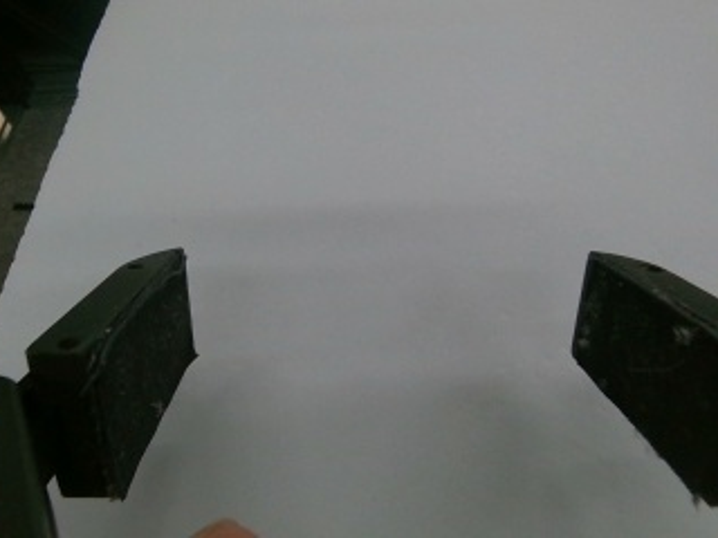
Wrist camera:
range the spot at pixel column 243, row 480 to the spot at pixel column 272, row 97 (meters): 0.15
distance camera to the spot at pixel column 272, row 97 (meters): 0.20
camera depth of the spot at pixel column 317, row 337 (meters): 0.14
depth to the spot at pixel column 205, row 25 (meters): 0.22
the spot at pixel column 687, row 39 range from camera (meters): 0.23
